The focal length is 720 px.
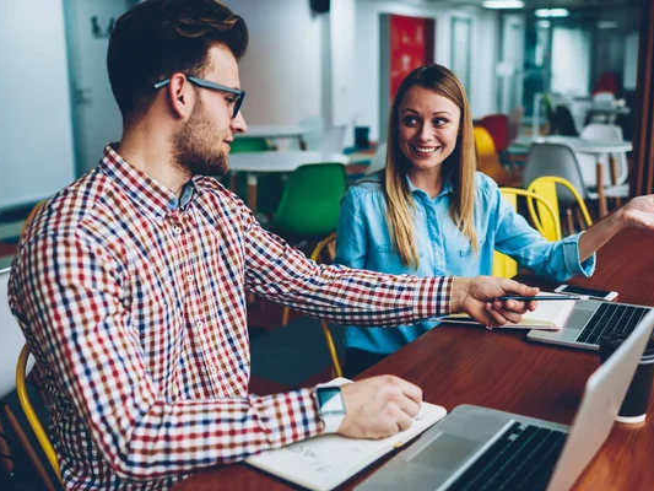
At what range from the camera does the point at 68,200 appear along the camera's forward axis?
107 cm

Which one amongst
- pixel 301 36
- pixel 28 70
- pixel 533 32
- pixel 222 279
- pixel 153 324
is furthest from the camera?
pixel 533 32

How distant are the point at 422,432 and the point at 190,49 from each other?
2.29ft

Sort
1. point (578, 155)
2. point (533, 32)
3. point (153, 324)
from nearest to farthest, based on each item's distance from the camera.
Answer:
point (153, 324)
point (578, 155)
point (533, 32)

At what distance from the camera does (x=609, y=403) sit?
82cm

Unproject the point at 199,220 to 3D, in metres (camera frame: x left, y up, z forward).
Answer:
(0.23, 0.05, 1.30)

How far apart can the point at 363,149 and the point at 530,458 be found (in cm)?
1051

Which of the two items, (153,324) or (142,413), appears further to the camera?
(153,324)

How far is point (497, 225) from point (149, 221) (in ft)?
3.89

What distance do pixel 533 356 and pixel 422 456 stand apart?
46 cm

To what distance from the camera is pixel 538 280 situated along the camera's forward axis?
1.88 meters

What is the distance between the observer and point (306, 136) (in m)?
7.31

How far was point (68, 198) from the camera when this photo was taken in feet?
3.51

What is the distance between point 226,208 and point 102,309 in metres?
0.47

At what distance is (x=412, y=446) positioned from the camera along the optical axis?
3.20 feet

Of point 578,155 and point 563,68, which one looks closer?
point 578,155

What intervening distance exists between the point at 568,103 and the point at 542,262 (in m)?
10.8

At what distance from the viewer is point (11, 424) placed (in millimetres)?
2212

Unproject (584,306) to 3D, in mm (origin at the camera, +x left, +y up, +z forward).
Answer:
(-571, -135, 1581)

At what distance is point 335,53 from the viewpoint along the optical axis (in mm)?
11210

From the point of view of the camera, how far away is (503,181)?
5308mm

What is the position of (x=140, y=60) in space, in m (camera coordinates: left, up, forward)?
(0.30, 0.30, 1.15)

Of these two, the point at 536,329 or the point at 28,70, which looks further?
the point at 28,70
